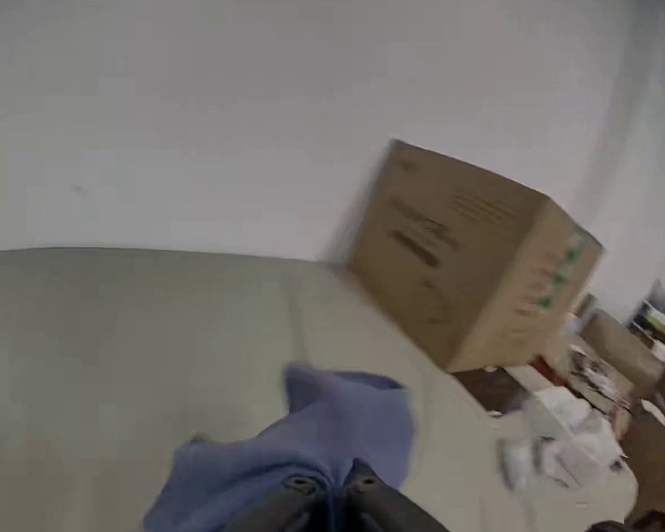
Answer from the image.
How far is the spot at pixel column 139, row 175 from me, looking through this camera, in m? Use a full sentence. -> Looking through the camera, the spot at pixel column 139, row 175 is about 0.778 meters away.
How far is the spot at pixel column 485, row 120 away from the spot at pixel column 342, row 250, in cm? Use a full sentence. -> The spot at pixel column 485, row 120 and the spot at pixel column 342, row 250 are 79.7 centimeters apart.
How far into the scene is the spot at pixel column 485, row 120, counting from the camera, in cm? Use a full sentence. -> From the lens, the spot at pixel column 485, row 120 is about 115.1 centimeters away.
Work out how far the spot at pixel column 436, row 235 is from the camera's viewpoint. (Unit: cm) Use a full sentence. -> From the viewpoint of this photo, the spot at pixel column 436, row 235 is 84.8 centimeters away.
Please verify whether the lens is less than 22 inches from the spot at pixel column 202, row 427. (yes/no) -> Yes.
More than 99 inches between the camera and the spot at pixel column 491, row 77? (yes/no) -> No.
